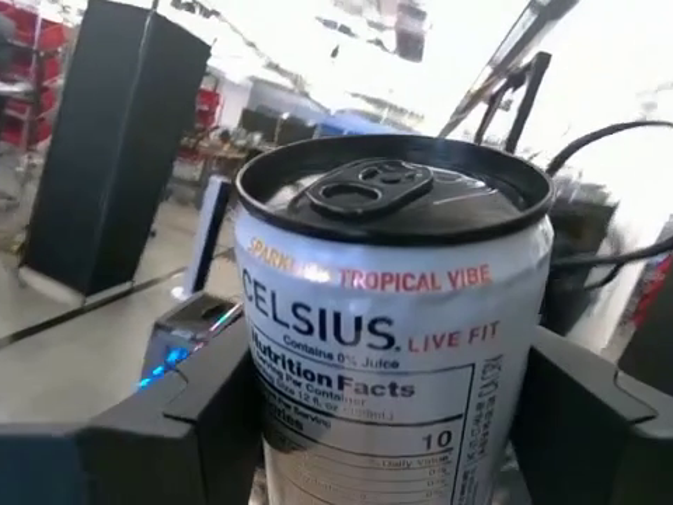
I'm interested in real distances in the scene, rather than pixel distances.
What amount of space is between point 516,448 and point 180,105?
305.5 cm

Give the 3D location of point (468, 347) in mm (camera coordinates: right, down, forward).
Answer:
(19, 14, 65)

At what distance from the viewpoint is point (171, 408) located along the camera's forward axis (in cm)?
6.1

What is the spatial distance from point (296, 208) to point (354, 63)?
4.880m

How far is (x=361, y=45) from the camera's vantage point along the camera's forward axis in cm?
452.8

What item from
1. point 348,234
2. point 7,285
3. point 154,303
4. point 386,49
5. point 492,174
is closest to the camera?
point 348,234

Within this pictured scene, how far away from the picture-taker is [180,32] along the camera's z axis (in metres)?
2.565

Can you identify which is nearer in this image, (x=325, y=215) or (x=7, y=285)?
(x=325, y=215)

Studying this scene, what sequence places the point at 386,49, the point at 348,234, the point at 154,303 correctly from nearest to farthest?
the point at 348,234 < the point at 154,303 < the point at 386,49

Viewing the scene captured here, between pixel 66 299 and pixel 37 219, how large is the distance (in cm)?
49.5

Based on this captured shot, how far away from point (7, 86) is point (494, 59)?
3656 mm

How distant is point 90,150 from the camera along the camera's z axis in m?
2.517

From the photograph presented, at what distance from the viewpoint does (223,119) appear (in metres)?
4.774

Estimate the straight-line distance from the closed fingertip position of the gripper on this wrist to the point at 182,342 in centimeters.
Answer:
174.6

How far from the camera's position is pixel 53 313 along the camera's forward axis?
2562 mm

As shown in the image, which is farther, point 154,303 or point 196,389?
point 154,303

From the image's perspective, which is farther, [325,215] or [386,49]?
[386,49]

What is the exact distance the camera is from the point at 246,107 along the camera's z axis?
4734 millimetres

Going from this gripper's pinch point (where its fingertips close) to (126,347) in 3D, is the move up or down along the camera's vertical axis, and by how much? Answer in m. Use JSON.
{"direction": "down", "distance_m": 0.498}

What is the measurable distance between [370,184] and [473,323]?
0.097 ft

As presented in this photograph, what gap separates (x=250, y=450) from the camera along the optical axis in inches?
3.07

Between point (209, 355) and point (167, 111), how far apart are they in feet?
9.658

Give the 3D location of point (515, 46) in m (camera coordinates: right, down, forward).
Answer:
(1.144, -1.314, 2.873)

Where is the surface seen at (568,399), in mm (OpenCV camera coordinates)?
(36, 23, 70)

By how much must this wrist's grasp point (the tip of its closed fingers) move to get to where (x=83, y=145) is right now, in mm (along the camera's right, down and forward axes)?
(-1404, -609, 2407)

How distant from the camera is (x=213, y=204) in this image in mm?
3202

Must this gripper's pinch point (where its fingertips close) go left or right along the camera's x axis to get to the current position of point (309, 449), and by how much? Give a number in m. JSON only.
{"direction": "left", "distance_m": 0.017}
